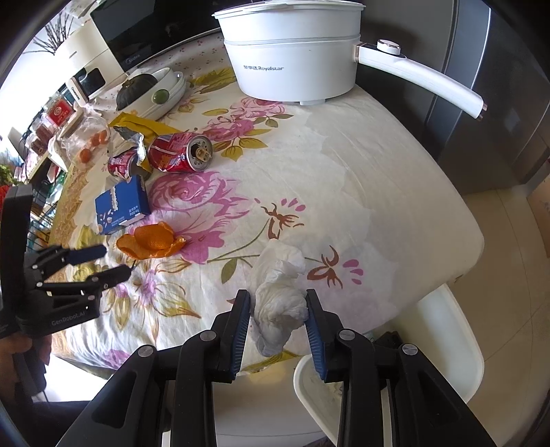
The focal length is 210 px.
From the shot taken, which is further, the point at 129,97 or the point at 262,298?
the point at 129,97

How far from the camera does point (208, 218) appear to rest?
0.735ft

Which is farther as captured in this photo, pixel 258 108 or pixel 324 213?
pixel 258 108

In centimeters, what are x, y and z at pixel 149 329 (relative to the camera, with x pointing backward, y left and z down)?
(-18.8, 14.0, 9.7)

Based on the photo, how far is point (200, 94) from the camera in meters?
0.347

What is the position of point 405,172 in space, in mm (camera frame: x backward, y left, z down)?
(-211, -155, -83)

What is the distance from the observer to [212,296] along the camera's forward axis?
189mm

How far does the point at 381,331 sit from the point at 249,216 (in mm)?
376

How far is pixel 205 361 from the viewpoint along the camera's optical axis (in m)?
0.063

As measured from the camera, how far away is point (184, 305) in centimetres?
19.0

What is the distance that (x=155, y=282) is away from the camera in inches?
8.13

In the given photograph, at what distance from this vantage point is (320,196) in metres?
0.214

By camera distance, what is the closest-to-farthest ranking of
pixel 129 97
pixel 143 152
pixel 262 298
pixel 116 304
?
pixel 262 298 < pixel 116 304 < pixel 143 152 < pixel 129 97

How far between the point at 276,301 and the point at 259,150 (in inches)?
8.16

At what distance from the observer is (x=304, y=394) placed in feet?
0.612

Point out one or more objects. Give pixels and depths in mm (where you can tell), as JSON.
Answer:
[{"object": "crumpled white tissue", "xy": [280, 303], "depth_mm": 107}, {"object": "white electric pot", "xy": [292, 58]}, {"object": "jar", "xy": [84, 138]}, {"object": "dark squash", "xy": [138, 91], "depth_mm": 274}, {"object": "white bin", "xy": [446, 332], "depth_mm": 212}]

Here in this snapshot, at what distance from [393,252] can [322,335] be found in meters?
0.139

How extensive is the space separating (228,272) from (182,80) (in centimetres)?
41.7
